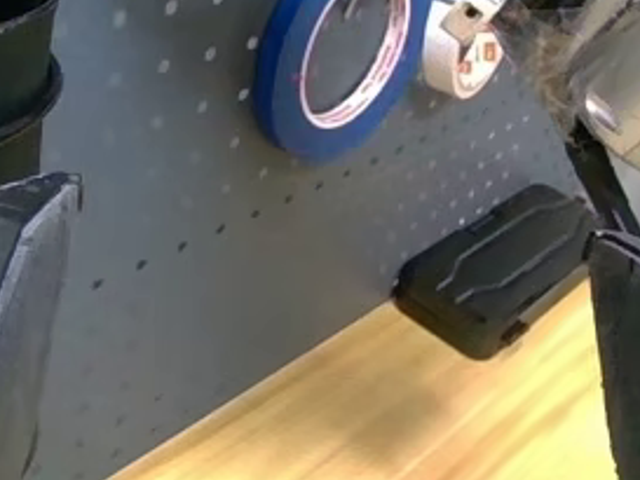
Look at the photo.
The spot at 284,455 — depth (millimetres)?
about 510 mm
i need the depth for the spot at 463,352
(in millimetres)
about 593 mm
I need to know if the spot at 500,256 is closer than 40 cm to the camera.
no
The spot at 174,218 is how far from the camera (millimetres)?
about 387 mm
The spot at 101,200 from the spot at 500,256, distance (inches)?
about 13.7 in
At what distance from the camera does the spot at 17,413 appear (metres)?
about 0.102 m
